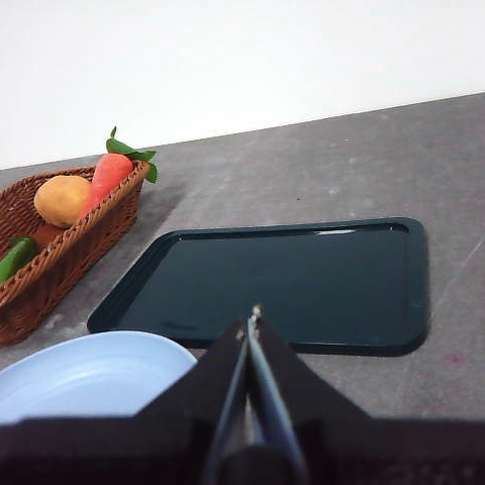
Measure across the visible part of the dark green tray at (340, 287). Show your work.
Real size ≈ 26.9 cm
Opposite edges: (115, 286), (425, 286)
Size in pixels = 425 - 115 = 310 px
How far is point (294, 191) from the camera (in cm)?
52.9
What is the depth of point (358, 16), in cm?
65.3
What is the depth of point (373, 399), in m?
0.262
